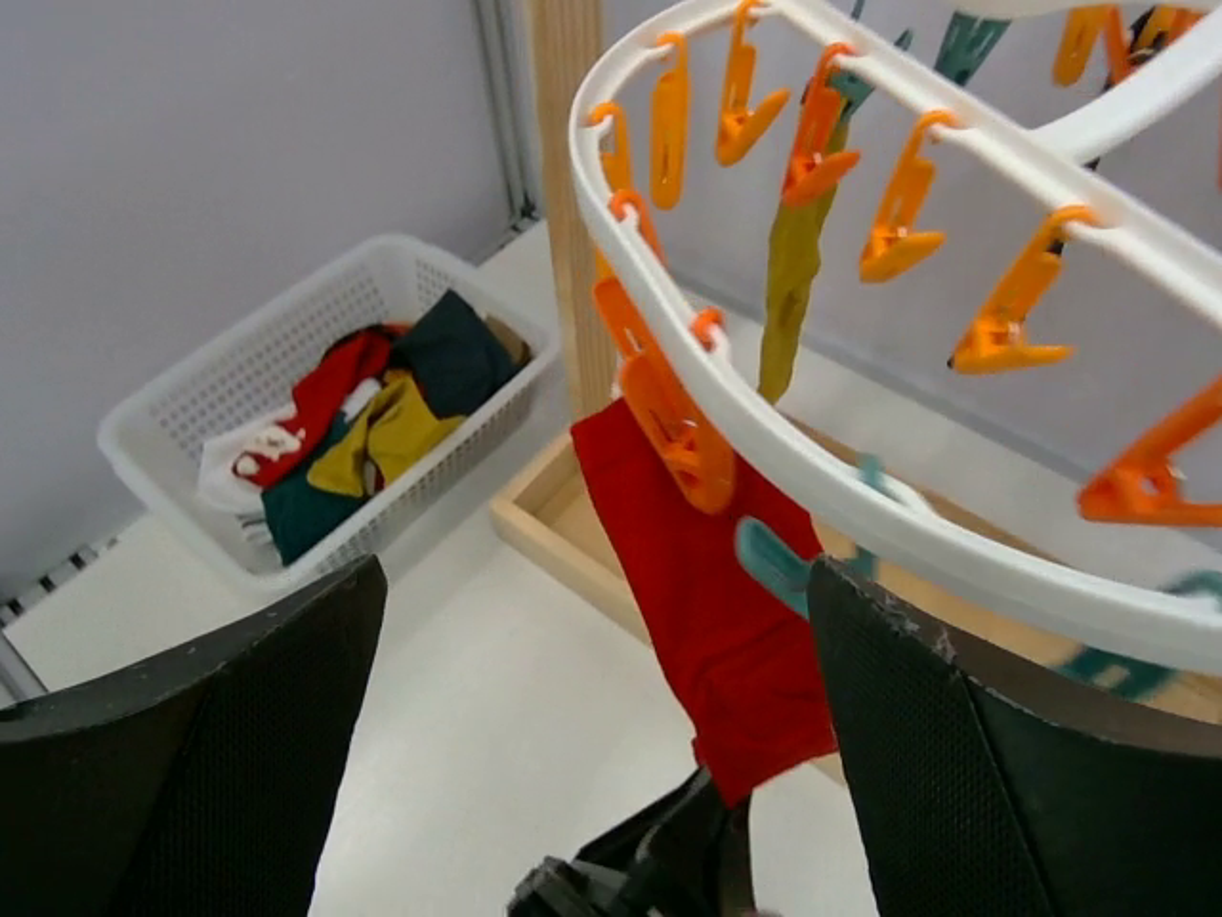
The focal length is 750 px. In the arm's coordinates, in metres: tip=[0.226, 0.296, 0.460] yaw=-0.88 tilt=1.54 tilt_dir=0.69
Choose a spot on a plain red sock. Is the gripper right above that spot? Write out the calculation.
Plain red sock: at (736, 654)
Going straight down, the gripper lands at: (620, 908)
Offset right in the picture ≈ 0.043 m
Offset up in the picture ≈ 0.030 m
Picture right, in the arm's axes = (cos(yaw), sin(yaw)) = (cos(-0.88), sin(-0.88)) = (0.637, -0.771)
Picture up, in the arm's axes = (-sin(yaw), cos(yaw)) = (0.771, 0.637)
Move = offset right × picture right + offset up × picture up = 0.043 × (0.637, -0.771) + 0.030 × (0.771, 0.637) = (0.051, -0.014) m
Target = tip + move = (0.226, 0.296) + (0.051, -0.014) = (0.277, 0.282) m
Length of the move = √(0.051² + (-0.014)²) = 0.053 m
Lined up (within 0.02 m)? 0.053 ≥ 0.02, so no
